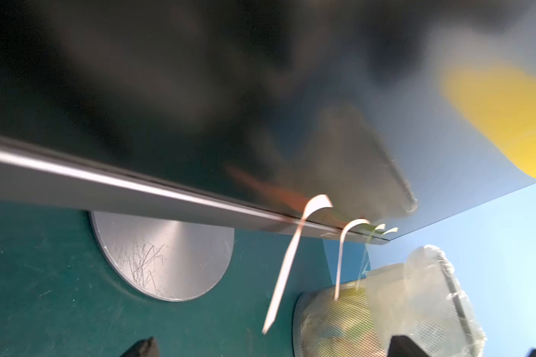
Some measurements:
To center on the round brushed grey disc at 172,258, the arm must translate left.
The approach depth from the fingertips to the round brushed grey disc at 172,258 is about 6.3 in.
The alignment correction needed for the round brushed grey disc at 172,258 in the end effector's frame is 4.5 in left and 4.0 in down.
